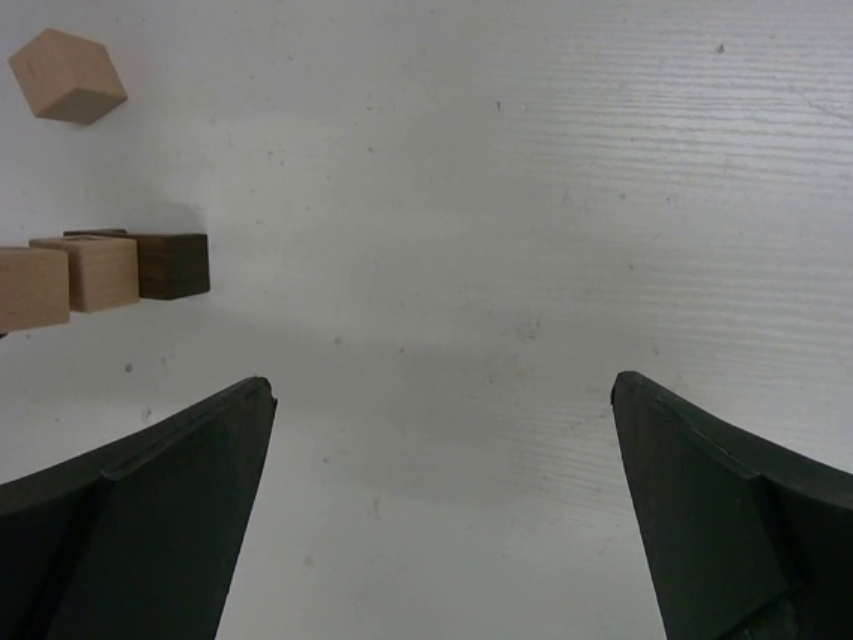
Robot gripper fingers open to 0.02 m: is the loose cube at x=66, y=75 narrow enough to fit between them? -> no
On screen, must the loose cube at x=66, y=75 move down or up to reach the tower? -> down
